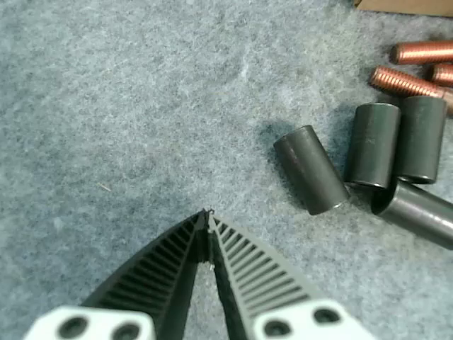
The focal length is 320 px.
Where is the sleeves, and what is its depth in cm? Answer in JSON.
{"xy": [311, 169], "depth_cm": 12.5}
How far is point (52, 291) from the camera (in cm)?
13.6
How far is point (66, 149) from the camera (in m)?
0.143
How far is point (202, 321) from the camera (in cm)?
13.4
